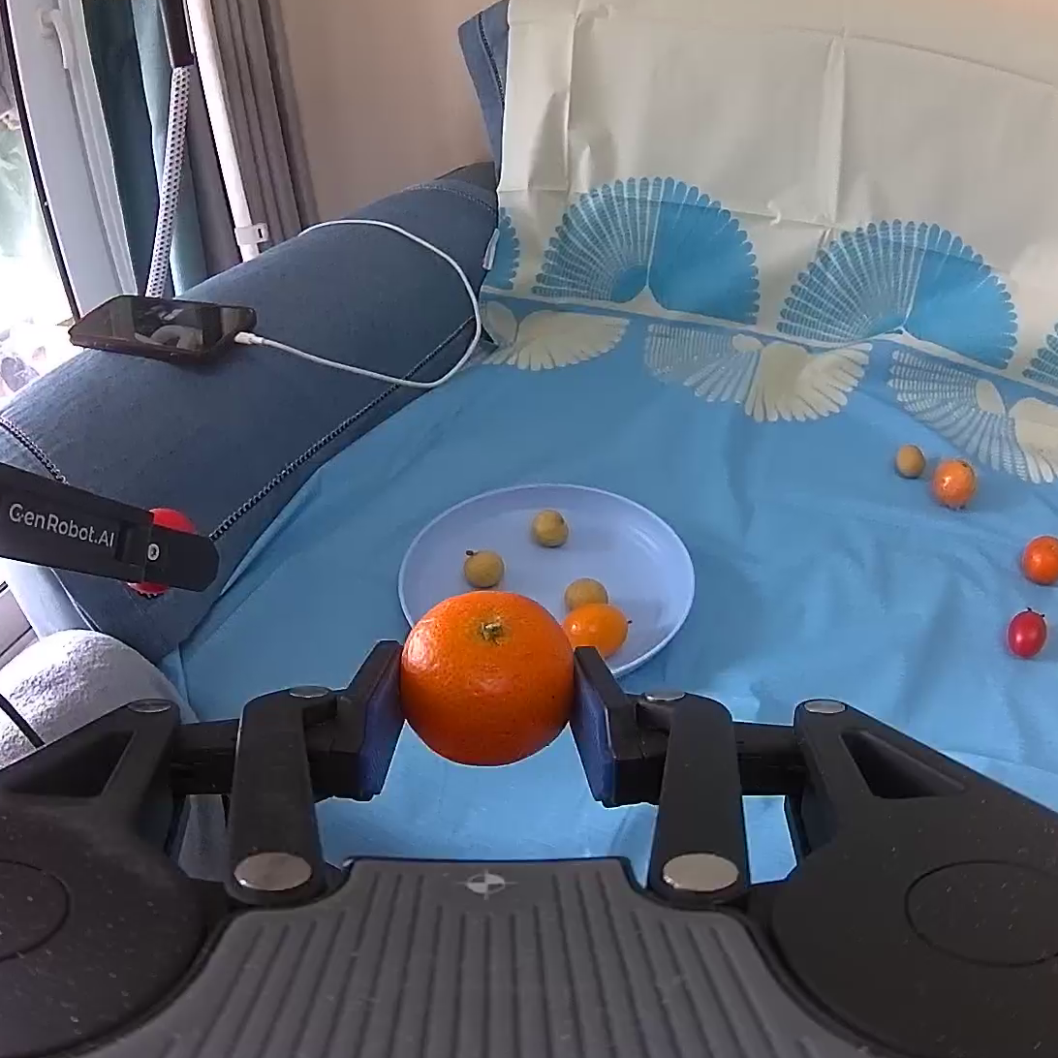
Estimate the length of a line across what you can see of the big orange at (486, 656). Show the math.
True size ~ 3.1 cm
Endpoints: (486, 590), (486, 765)
Apparent size = 765 - 590 = 175 px
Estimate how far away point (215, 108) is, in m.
0.849
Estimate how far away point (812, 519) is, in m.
0.526
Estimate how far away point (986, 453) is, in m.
0.560
